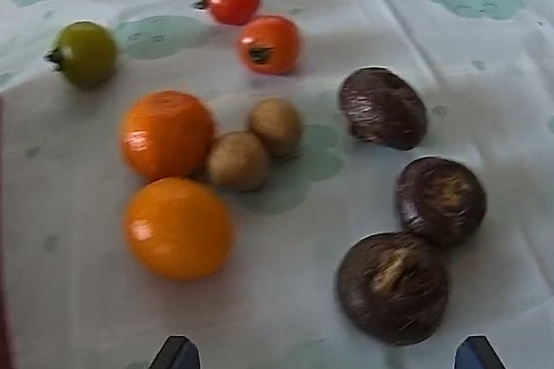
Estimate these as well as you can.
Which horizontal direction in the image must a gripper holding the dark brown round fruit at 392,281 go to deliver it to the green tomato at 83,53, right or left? left
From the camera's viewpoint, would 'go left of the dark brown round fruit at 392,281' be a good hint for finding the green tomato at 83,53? yes
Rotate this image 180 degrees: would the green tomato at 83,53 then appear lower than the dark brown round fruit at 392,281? yes
